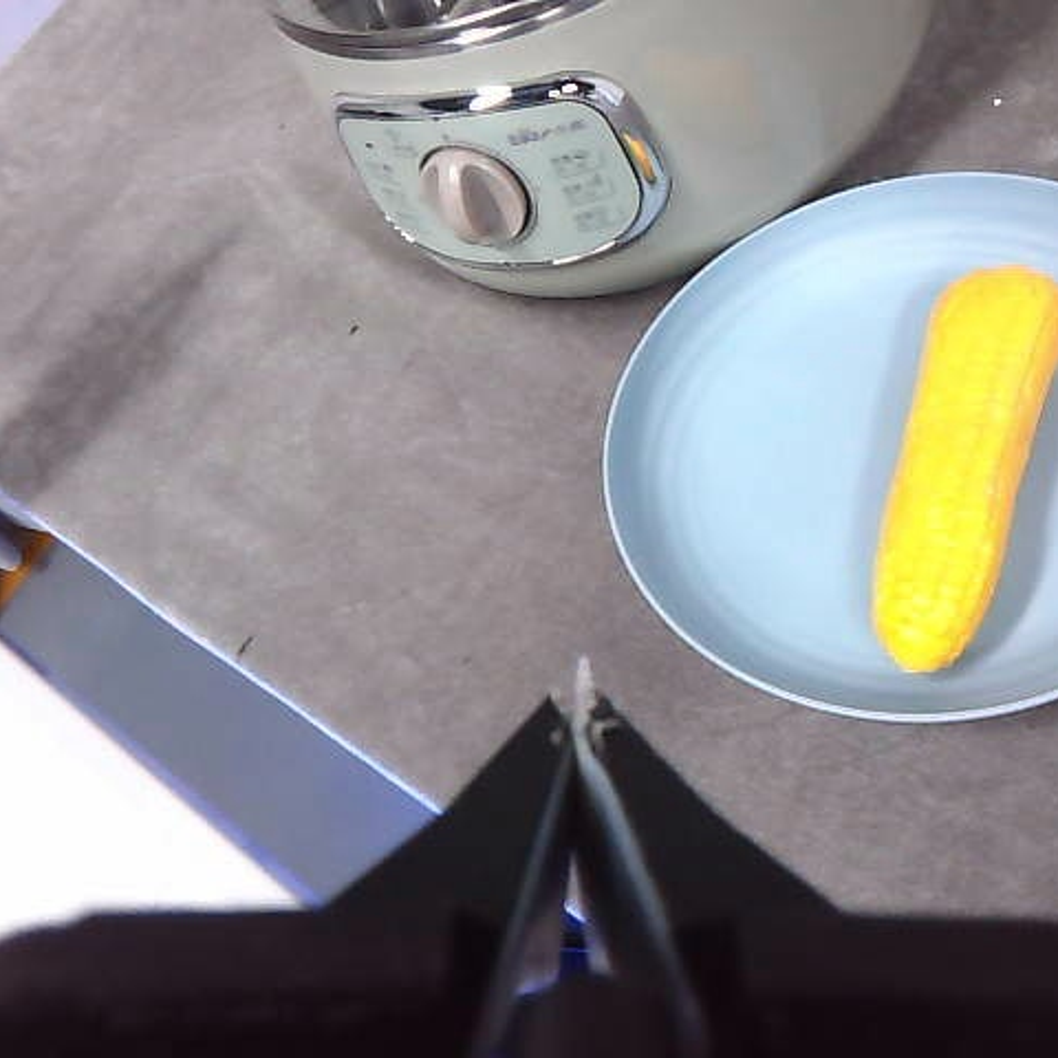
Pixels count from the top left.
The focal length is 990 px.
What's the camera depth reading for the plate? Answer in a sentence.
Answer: The camera is separated from the plate by 36.2 cm.
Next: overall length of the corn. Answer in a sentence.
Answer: The longest measurement of the corn is around 13.0 cm.
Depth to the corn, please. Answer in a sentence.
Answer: In this image, the depth of the corn is roughly 28.5 cm.
